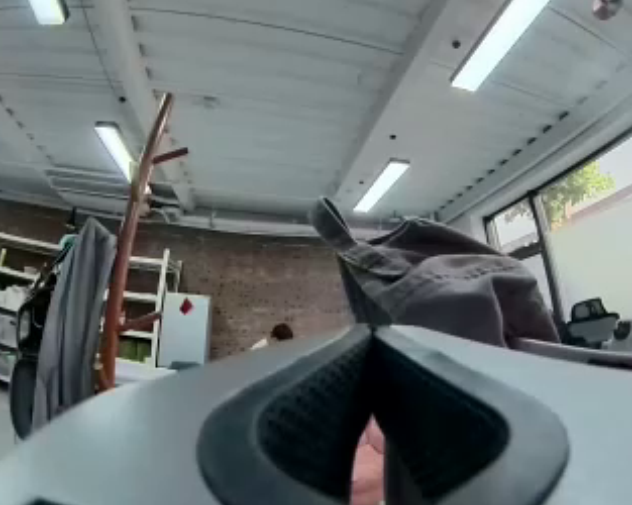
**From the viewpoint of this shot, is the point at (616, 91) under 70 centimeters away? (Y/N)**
N.

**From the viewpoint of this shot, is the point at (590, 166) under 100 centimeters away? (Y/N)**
N.

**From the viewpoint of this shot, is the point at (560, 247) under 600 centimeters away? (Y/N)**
Y.

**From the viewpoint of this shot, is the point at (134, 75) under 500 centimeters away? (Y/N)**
Y.

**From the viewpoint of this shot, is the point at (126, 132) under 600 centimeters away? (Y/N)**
Y.

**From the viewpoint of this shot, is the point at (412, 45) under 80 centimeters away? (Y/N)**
N.

